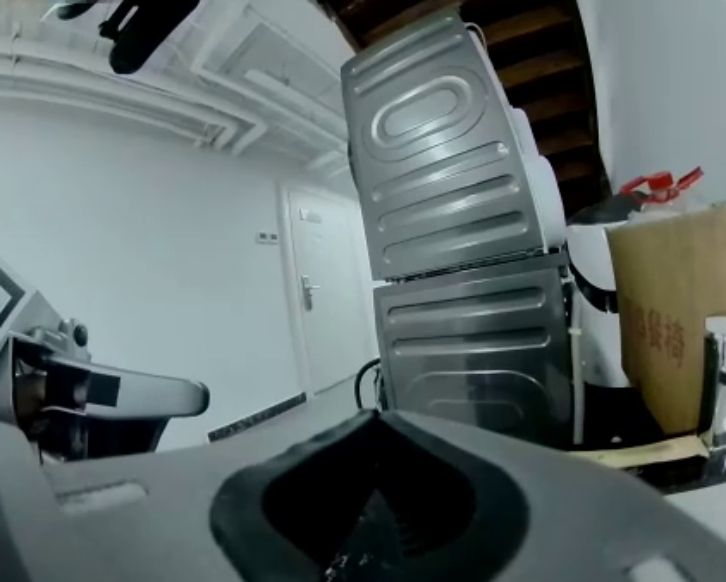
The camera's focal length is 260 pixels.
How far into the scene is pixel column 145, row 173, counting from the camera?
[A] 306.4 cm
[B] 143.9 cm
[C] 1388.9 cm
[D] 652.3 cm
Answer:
[B]
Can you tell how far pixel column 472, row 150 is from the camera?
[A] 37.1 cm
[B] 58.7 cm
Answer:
[B]
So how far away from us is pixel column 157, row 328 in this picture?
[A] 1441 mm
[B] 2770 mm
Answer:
[A]
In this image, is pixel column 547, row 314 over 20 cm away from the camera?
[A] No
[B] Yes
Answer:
[B]
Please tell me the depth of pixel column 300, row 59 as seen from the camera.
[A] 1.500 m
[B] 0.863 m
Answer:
[A]
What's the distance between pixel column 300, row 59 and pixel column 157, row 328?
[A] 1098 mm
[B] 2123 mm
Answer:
[B]
